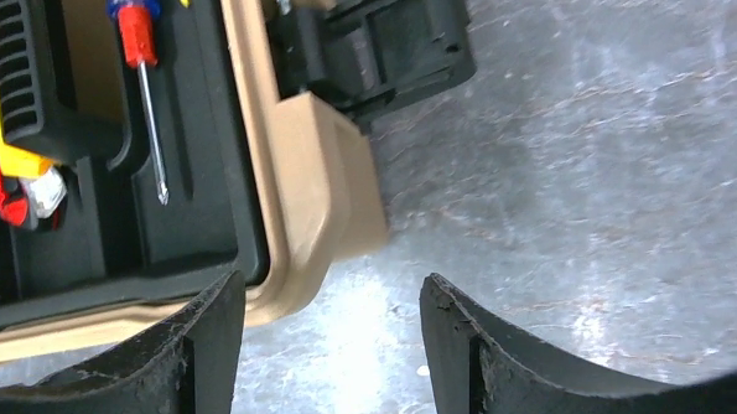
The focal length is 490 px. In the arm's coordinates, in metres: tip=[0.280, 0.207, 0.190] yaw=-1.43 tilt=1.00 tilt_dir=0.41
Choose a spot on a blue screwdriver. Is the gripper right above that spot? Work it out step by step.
Blue screwdriver: pixel (133, 5)
Going straight down, the gripper lands at: (437, 268)
Error right in the picture ≈ -0.110 m
Error up in the picture ≈ 0.127 m
Picture right, in the arm's axes = (cos(yaw), sin(yaw)) = (cos(-1.43), sin(-1.43)) = (0.140, -0.990)
Picture up, in the arm's axes = (-sin(yaw), cos(yaw)) = (0.990, 0.140)
Move = error right × picture right + error up × picture up = -0.110 × (0.140, -0.990) + 0.127 × (0.990, 0.140) = (0.110, 0.127) m
Target = tip + move = (0.280, 0.207) + (0.110, 0.127) = (0.390, 0.334) m
Length of the move = √(0.110² + 0.127²) = 0.168 m
Lined up (within 0.02 m)? 0.168 ≥ 0.02, so no
